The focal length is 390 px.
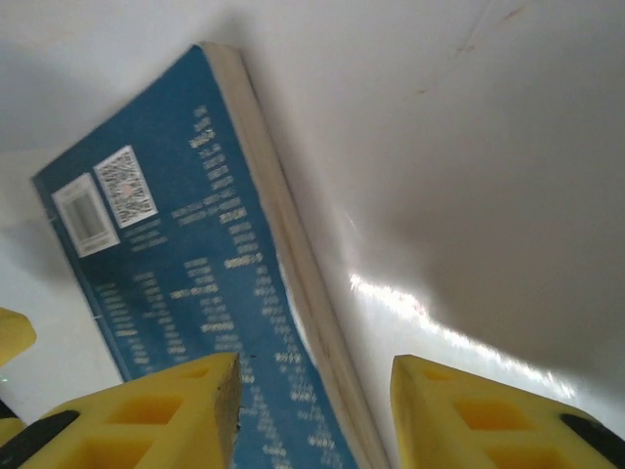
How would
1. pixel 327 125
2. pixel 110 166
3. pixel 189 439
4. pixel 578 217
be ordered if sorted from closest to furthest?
pixel 189 439 < pixel 578 217 < pixel 327 125 < pixel 110 166

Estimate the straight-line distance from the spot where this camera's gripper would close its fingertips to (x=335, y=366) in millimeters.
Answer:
24

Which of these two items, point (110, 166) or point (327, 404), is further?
point (110, 166)

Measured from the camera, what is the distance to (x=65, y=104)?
154mm

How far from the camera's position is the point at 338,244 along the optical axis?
0.111 metres

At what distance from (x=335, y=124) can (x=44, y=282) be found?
202mm

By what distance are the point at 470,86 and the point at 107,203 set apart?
13.0cm

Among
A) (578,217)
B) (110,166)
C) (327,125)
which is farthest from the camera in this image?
(110,166)

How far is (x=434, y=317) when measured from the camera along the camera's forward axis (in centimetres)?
10.3

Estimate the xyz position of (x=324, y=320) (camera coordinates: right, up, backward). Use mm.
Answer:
(4, -26, -116)

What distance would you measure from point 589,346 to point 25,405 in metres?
0.372

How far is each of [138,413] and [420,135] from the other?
3.29 inches

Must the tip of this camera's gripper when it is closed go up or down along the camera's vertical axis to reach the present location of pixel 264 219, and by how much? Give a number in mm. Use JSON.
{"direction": "up", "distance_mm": 38}

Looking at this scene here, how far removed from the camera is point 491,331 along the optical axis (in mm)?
96

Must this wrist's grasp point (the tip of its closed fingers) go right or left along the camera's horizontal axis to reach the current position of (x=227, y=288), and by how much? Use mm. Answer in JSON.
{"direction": "left", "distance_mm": 28}

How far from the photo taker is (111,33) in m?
0.130

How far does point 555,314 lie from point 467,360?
2.5 centimetres

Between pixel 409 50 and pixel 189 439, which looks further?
pixel 409 50

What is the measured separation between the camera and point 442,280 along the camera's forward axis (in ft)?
0.322

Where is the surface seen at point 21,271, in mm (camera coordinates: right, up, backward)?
(-171, -22, -225)

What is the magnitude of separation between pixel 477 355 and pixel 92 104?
15.8 centimetres

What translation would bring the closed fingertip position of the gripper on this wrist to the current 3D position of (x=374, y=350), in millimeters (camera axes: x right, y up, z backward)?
(18, -1, -22)

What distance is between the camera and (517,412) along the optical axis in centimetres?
6.5

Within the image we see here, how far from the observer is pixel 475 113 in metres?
0.083

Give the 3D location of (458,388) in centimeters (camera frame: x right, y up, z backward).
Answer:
(2.8, -2.9, -7.2)

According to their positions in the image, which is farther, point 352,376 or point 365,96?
point 352,376

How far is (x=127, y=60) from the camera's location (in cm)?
13.0
